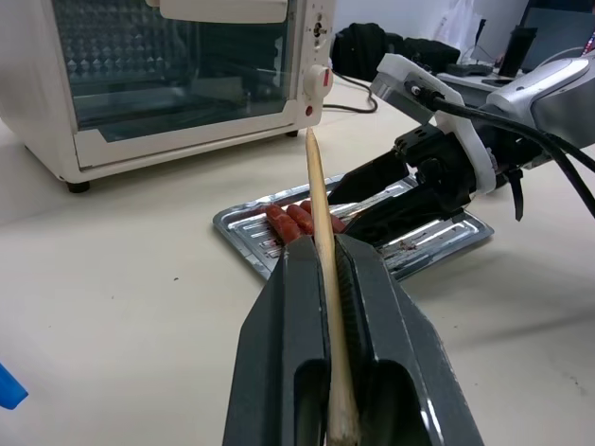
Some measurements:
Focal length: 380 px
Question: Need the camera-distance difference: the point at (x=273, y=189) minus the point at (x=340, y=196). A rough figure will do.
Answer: The range offset of the point at (x=273, y=189) beyond the point at (x=340, y=196) is 56 mm.

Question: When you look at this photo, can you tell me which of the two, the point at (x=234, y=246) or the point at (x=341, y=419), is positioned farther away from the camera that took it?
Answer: Comparing the point at (x=234, y=246) with the point at (x=341, y=419), the object at greater depth is the point at (x=234, y=246).

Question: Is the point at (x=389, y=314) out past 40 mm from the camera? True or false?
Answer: True.

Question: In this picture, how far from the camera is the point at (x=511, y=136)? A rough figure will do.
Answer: Measured from the camera, the point at (x=511, y=136) is 256 mm away.

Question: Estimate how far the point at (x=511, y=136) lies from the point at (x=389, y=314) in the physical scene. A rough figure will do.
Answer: The real-world distance between the point at (x=389, y=314) and the point at (x=511, y=136) is approximately 244 mm.

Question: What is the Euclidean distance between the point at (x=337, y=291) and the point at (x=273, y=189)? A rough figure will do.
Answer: The distance of the point at (x=337, y=291) from the point at (x=273, y=189) is about 296 mm.

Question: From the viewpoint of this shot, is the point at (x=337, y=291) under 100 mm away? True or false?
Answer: True.

